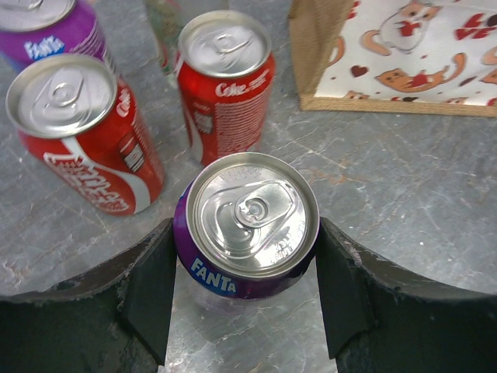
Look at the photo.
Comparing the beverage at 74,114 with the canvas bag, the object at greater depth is the canvas bag.
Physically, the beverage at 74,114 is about 11.5 cm in length.
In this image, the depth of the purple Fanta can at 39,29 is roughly 17.5 cm.
